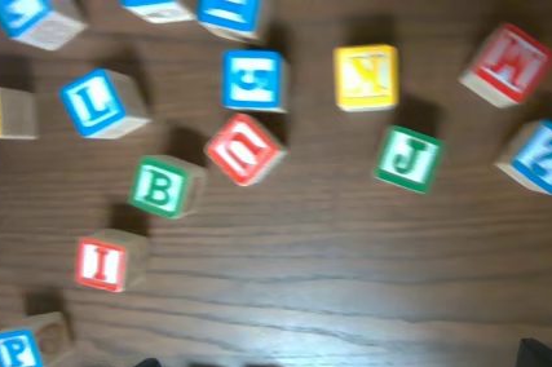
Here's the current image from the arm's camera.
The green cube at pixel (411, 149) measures 3.1 cm across.
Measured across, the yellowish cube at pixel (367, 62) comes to 3.2 cm.
